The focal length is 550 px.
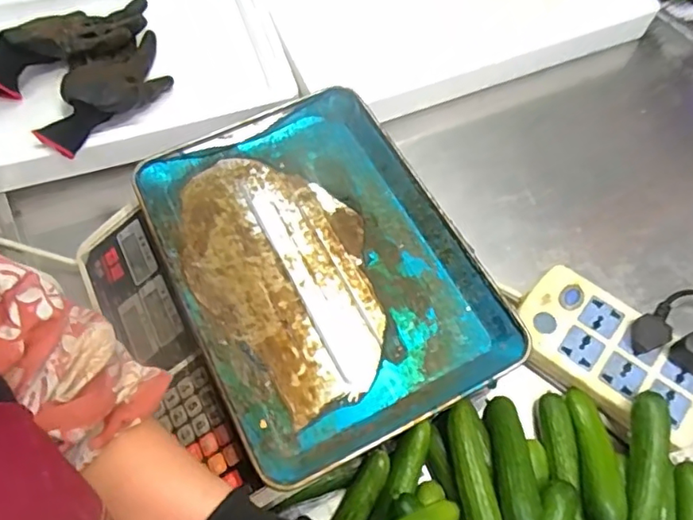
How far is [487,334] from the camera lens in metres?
0.459

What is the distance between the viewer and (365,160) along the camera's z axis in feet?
1.761

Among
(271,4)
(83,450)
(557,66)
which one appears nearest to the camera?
(83,450)

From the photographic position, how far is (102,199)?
677 mm

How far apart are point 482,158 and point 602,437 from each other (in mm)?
330

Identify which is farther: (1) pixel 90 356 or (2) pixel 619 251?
(2) pixel 619 251

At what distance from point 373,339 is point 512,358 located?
0.364ft

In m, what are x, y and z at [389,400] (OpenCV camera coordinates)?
(0.033, 0.110, 0.435)

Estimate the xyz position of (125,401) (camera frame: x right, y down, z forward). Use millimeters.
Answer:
(-136, 87, 334)

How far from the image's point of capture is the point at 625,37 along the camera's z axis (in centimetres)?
72.3

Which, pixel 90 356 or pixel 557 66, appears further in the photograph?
pixel 557 66

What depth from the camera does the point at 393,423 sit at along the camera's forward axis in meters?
0.417

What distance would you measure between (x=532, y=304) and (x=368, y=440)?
0.235 m

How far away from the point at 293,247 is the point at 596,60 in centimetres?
51.1

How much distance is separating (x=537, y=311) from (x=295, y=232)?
0.815ft

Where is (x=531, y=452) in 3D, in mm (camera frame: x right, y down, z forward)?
(162, 170, 491)

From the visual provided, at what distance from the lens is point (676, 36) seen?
0.753 meters

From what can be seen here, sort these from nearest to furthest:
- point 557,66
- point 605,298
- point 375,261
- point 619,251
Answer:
point 375,261 < point 605,298 < point 619,251 < point 557,66

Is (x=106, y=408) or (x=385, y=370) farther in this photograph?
(x=385, y=370)

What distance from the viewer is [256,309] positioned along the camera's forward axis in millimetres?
465

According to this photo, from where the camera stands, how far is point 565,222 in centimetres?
62.6

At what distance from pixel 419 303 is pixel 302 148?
194 mm

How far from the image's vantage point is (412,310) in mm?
466
